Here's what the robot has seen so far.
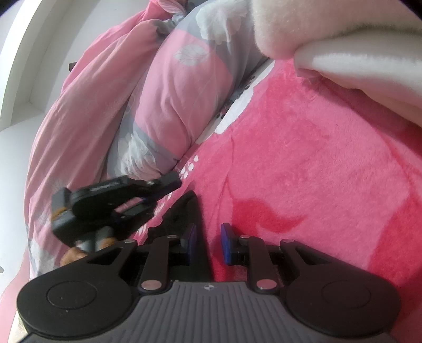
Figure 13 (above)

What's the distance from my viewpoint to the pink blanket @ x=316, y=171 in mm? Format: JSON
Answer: {"answer_mm": 112}
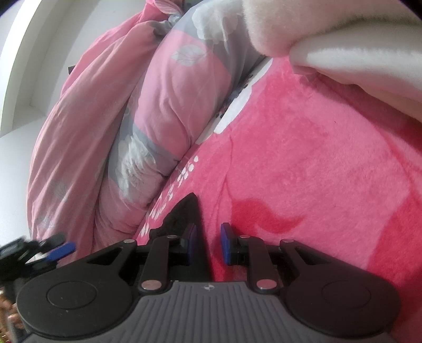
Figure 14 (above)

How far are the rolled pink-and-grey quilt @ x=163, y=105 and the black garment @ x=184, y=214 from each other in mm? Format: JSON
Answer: {"answer_mm": 208}
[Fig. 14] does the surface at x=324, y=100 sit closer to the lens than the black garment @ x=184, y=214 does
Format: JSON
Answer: {"answer": true}
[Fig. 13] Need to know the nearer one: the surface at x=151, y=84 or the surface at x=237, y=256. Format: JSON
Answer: {"answer": "surface at x=237, y=256"}
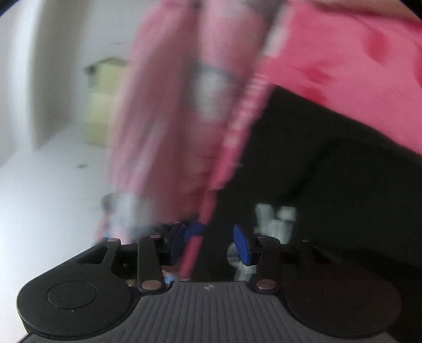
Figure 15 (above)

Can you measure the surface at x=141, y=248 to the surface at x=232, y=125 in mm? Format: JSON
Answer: {"answer_mm": 482}
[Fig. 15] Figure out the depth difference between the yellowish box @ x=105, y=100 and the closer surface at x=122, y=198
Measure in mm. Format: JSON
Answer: {"answer_mm": 1253}
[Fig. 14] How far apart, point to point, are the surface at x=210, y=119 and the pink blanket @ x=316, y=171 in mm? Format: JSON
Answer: {"answer_mm": 289}
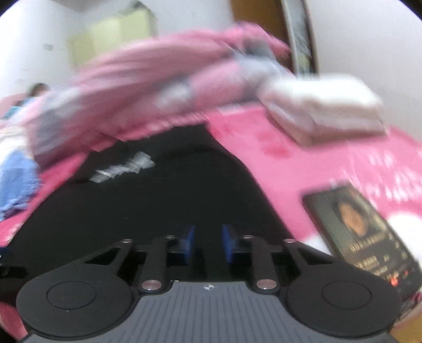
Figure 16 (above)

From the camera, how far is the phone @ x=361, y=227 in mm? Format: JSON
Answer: {"answer_mm": 149}
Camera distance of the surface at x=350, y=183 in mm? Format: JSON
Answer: {"answer_mm": 219}
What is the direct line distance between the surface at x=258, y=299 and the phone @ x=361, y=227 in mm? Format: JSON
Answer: {"answer_mm": 169}
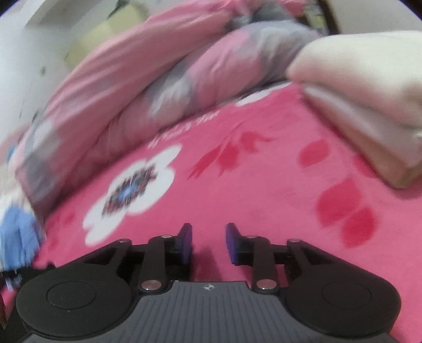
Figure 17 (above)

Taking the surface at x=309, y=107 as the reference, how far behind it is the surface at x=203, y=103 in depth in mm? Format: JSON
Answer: {"answer_mm": 192}
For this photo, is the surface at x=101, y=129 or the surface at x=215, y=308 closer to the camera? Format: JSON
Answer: {"answer": "surface at x=215, y=308"}
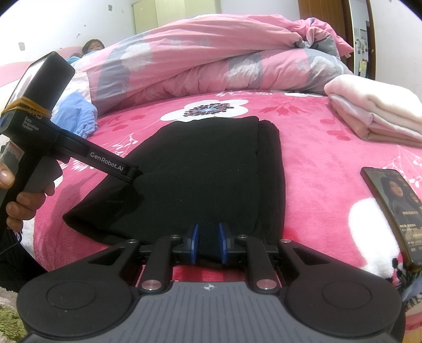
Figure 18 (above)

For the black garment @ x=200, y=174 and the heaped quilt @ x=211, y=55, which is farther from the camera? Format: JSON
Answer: {"answer": "heaped quilt"}
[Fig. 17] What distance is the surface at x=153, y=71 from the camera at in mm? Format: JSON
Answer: {"answer_mm": 454}
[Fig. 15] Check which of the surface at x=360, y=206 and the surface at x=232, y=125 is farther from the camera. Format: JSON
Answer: {"answer": "surface at x=232, y=125"}
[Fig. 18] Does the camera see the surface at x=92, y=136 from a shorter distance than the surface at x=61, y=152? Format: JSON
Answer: {"answer": false}
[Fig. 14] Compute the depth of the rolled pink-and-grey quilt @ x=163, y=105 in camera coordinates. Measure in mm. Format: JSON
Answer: {"answer_mm": 321}
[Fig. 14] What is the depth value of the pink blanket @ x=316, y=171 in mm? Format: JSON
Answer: {"answer_mm": 109}
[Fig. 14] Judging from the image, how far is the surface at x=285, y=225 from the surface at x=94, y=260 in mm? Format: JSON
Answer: {"answer_mm": 102}
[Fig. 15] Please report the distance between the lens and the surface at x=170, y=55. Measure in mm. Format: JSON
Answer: {"answer_mm": 417}
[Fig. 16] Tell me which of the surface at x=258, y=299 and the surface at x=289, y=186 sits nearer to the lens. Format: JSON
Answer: {"answer": "surface at x=258, y=299"}
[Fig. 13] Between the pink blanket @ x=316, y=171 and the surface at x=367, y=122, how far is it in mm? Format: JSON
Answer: {"answer_mm": 49}
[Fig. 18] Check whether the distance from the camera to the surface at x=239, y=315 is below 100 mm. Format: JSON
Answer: {"answer": true}
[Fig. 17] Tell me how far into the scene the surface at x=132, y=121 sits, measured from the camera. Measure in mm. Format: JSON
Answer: {"answer_mm": 508}
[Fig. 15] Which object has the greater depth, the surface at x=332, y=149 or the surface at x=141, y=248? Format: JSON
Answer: {"answer": "surface at x=332, y=149"}
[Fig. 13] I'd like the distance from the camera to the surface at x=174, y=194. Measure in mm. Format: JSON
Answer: {"answer_mm": 327}
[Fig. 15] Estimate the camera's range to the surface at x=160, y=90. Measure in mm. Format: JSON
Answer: {"answer_mm": 444}
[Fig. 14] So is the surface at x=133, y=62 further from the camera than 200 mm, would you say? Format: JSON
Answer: {"answer": true}
